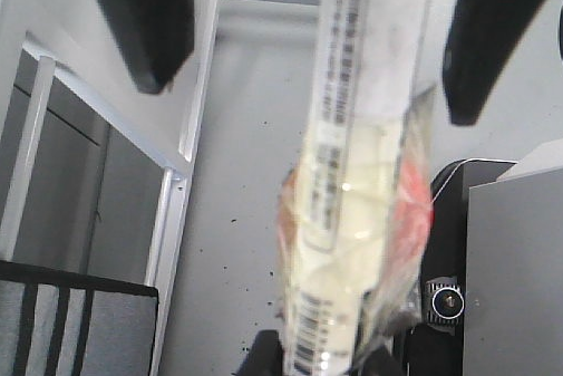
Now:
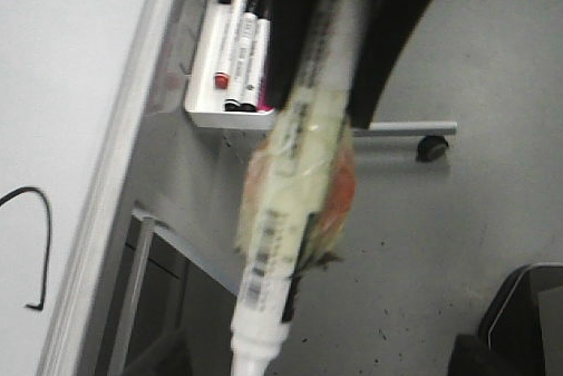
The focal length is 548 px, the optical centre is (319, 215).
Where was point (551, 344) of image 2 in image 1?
[476, 236]
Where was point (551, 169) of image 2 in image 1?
hidden
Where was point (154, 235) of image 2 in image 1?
[55, 81]
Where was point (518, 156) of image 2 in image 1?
hidden
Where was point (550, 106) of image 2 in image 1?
out of view
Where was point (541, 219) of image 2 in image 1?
[482, 113]
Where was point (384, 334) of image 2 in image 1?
hidden
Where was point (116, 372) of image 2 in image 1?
[8, 235]
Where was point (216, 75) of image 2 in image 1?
out of view
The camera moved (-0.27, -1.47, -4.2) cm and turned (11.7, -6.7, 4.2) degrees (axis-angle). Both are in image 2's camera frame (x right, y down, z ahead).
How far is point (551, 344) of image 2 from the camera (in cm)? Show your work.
Match in image 1: (476, 236)
Lens distortion: small
Corrected for the turn = (476, 236) rotated by (-11.7, 6.7, -4.2) degrees = (559, 339)
Parallax in x = 559 - 551 = 8 px, too small to triangulate
Depth by eye ≈ 81.3 cm
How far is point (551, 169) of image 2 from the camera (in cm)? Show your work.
Match in image 1: hidden, so can't triangulate
Depth by eye ≈ 115.3 cm
